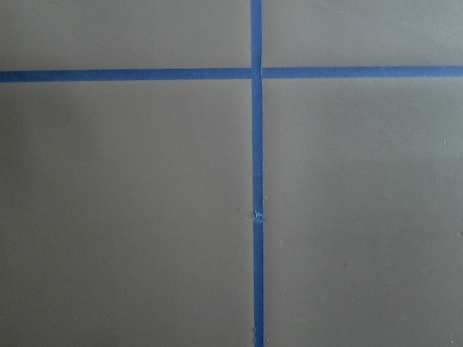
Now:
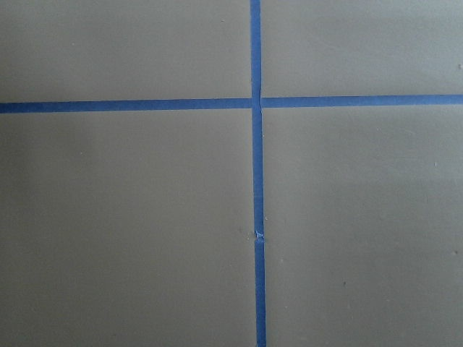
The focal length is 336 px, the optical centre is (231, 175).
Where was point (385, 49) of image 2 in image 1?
[396, 16]
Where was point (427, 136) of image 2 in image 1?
[437, 111]
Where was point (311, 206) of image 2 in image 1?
[313, 184]
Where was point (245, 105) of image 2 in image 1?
[244, 76]
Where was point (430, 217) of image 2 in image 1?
[436, 196]
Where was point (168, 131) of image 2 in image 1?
[162, 103]
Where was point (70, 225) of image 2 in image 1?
[58, 204]
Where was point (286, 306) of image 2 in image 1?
[285, 288]
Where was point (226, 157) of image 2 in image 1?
[223, 132]
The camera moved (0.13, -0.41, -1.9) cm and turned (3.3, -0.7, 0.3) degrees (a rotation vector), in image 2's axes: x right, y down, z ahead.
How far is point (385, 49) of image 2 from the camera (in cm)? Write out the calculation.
In image 1: (396, 16)
Lens distortion: small
Without the rotation = (396, 16) rotated by (-3.3, 0.7, -0.3) degrees = (396, 37)
Parallax in y = 37 - 49 = -12 px
Pixels from centre = 37 - 175 = -138 px
Depth = (focal length · move down - pixels from centre · move ahead) / parallax = (336 · (-0.41) - (-138) · (-1.9)) / (-12) = (-137.76 - 262.2) / (-12) = -399.96 / (-12) = 33.3 cm
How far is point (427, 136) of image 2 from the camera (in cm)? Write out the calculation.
In image 1: (437, 111)
Lens distortion: small
Without the rotation = (437, 111) rotated by (-3.3, 0.7, -0.3) degrees = (440, 129)
Parallax in x = 440 - 427 = 13 px
Pixels from centre = 440 - 231 = 209 px
Depth = (focal length · move right - pixels from centre · move ahead) / parallax = (336 · 0.13 - 209 · (-1.9)) / 13 = (43.68 - (-397.1)) / 13 = 440.78 / 13 = 33.9 cm
